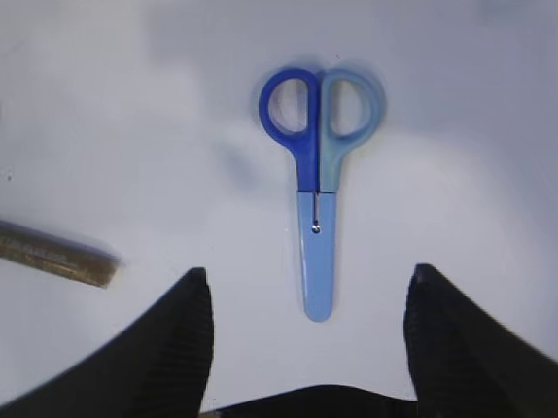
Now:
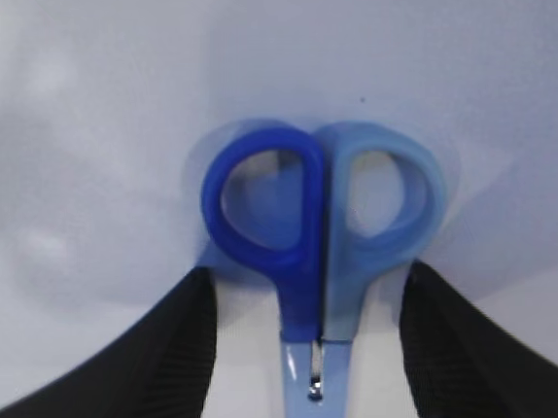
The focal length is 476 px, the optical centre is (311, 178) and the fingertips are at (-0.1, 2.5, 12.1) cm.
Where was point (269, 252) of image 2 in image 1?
[291, 134]
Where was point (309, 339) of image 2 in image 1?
[312, 191]
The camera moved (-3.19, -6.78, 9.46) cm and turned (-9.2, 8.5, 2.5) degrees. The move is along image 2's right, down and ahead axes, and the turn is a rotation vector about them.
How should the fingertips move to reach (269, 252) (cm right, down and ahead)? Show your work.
Same point in image 1: (291, 134)
Lens distortion: small
Corrected for the turn = (291, 134) rotated by (9.2, -8.5, -2.5) degrees = (214, 56)
Shift in y = 56 − 252 = -196 px
Pixels from centre = 56 − 178 = -122 px
Depth = (focal length × move down − pixels from centre × move ahead) / shift = (476 × (-6.78) − (-122) × 9.46) / (-196) = (-3227.28 − (-1154.12)) / (-196) = -2073.16 / (-196) = 10.6 cm
Right of the camera = (x − centre x) × depth / focal length = (269 − 311) × 10.6 / 476 = -0.9 cm
Down from the camera = (y − centre y) × depth / focal length = (252 − 178) × 10.6 / 476 = 1.6 cm
From the fingertips = (right, down, depth) − fingertips = (-0.9, 1.6, 10.6) − (-0.1, 2.5, 12.1) = (-0.8, -0.9, -1.5) cm
Would closing now pinch that exact spot? maybe
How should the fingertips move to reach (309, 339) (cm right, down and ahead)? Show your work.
Same point in image 1: (312, 191)
Lens distortion: small
Corrected for the turn = (312, 191) rotated by (9.2, -8.5, -2.5) degrees = (239, 115)
Shift in y = 115 − 339 = -224 px
Pixels from centre = 115 − 178 = -63 px
Depth = (focal length × move down − pixels from centre × move ahead) / shift = (476 × (-6.78) − (-63) × 9.46) / (-224) = (-3227.28 − (-595.98)) / (-224) = -2631.3 / (-224) = 11.7 cm
Right of the camera = (x − centre x) × depth / focal length = (309 − 311) × 11.7 / 476 = 0.0 cm
Down from the camera = (y − centre y) × depth / focal length = (339 − 178) × 11.7 / 476 = 4.0 cm
From the fingertips = (right, down, depth) − fingertips = (0.0, 4.0, 11.7) − (-0.1, 2.5, 12.1) = (0.1, 1.5, -0.4) cm
Would closing now pinch that exact spot? maybe
